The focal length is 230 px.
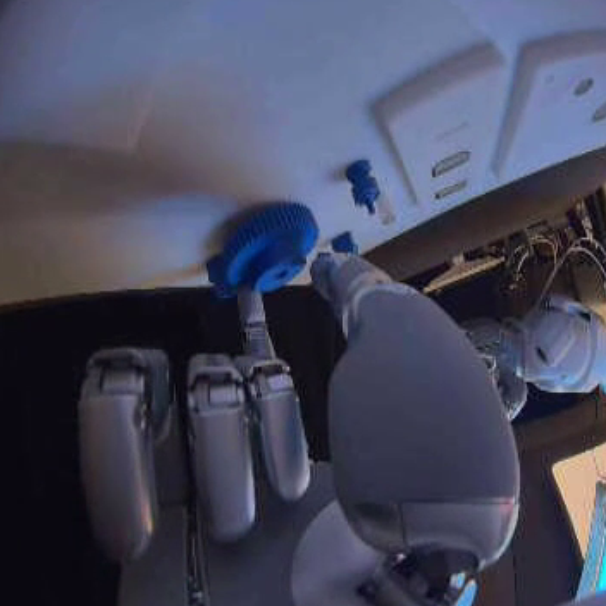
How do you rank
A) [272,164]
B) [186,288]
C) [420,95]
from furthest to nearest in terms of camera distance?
[186,288] > [272,164] > [420,95]

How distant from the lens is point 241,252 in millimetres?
123

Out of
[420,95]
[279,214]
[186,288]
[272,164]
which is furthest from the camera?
[186,288]

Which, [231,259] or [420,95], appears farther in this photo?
[231,259]

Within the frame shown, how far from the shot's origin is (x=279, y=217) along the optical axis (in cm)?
12.0

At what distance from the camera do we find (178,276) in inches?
5.82

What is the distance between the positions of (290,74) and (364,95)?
0.03 m

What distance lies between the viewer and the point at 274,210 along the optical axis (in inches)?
4.74

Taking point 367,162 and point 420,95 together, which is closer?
point 420,95

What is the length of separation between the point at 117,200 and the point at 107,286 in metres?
0.07

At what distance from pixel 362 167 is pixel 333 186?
0.066ft

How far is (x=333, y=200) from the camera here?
13.5 centimetres

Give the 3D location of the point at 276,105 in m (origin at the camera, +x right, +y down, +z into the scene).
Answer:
(-0.009, -0.051, 0.066)

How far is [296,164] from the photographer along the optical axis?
96 millimetres

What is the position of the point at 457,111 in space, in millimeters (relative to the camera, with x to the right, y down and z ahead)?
(61, -64, 71)

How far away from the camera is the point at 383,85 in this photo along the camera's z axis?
0.07 metres

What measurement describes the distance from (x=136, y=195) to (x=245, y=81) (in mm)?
53

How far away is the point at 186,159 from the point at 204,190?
1.8 centimetres

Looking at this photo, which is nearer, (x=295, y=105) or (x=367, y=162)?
(x=295, y=105)

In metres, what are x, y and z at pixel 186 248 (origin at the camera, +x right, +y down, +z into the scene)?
(-0.066, -0.026, 0.123)

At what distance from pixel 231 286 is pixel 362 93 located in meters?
0.12

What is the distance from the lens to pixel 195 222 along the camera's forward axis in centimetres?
10.6

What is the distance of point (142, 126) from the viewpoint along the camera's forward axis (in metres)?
0.05
